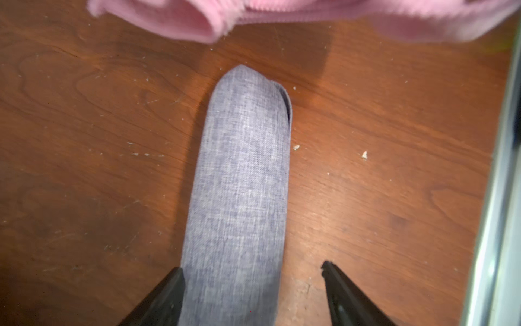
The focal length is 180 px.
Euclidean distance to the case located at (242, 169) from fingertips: 51 millimetres
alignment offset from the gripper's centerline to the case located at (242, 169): left 9 millimetres; up 36 millimetres
